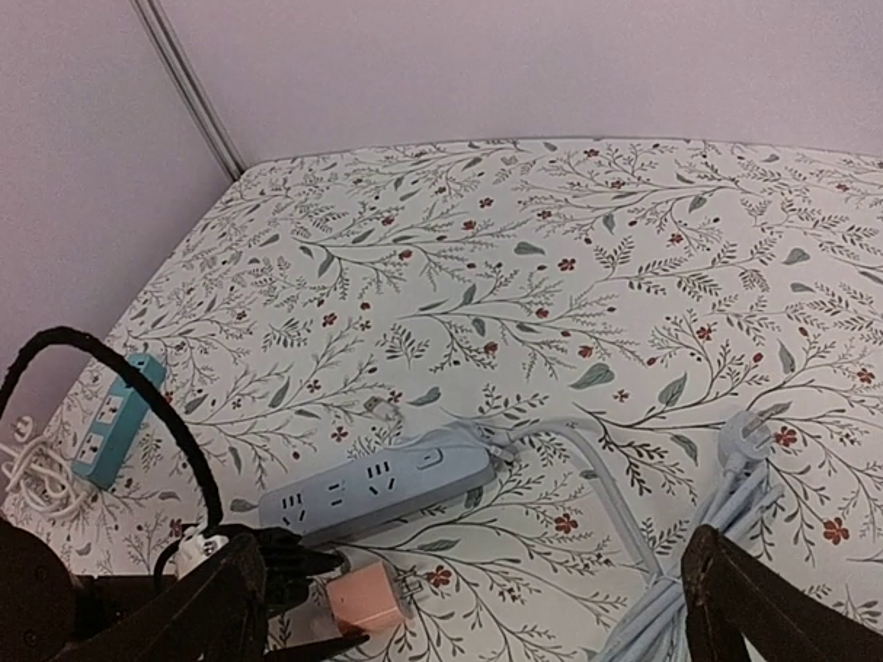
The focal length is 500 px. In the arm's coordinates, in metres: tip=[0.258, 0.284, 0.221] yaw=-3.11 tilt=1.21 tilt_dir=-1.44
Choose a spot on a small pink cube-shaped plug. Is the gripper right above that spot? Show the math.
Small pink cube-shaped plug: at (367, 601)
Spot straight below the gripper: (568, 643)
Offset right in the picture ≈ -0.115 m
Offset up in the picture ≈ 0.030 m
Picture right, in the arm's axes = (cos(yaw), sin(yaw)) = (cos(-3.11), sin(-3.11)) = (-1.000, -0.032)
Picture up, in the arm's axes = (-sin(yaw), cos(yaw)) = (0.032, -1.000)
Move = offset right × picture right + offset up × picture up = -0.115 × (-1.000, -0.032) + 0.030 × (0.032, -1.000) = (0.116, -0.026) m
Goal = tip + move = (0.258, 0.284) + (0.116, -0.026) = (0.374, 0.258) m
Distance to move = √(0.116² + (-0.026)²) = 0.119 m
Lined up (within 0.02 m)? 0.119 ≥ 0.02, so no
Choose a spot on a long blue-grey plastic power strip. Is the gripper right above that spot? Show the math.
Long blue-grey plastic power strip: at (381, 485)
Spot straight below the gripper: (568, 643)
Offset right in the picture ≈ -0.110 m
Offset up in the picture ≈ 0.110 m
Picture right, in the arm's axes = (cos(yaw), sin(yaw)) = (cos(-3.11), sin(-3.11)) = (-1.000, -0.032)
Picture up, in the arm's axes = (-sin(yaw), cos(yaw)) = (0.032, -1.000)
Move = offset right × picture right + offset up × picture up = -0.110 × (-1.000, -0.032) + 0.110 × (0.032, -1.000) = (0.114, -0.106) m
Goal = tip + move = (0.258, 0.284) + (0.114, -0.106) = (0.372, 0.178) m
Distance to move = √(0.114² + (-0.106)²) = 0.156 m
Lined up (within 0.02 m)? 0.156 ≥ 0.02, so no
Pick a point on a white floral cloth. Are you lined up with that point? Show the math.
White floral cloth: at (582, 255)
Spot straight below the gripper: (568, 643)
Offset right in the picture ≈ 0.057 m
Offset up in the picture ≈ 0.321 m
Picture right, in the arm's axes = (cos(yaw), sin(yaw)) = (cos(-3.11), sin(-3.11)) = (-1.000, -0.032)
Picture up, in the arm's axes = (-sin(yaw), cos(yaw)) = (0.032, -1.000)
Move = offset right × picture right + offset up × picture up = 0.057 × (-1.000, -0.032) + 0.321 × (0.032, -1.000) = (-0.047, -0.323) m
Goal = tip + move = (0.258, 0.284) + (-0.047, -0.323) = (0.211, -0.039) m
Distance to move = √((-0.047)² + (-0.323)²) = 0.326 m
Lined up (within 0.02 m)? 0.326 ≥ 0.02, so no
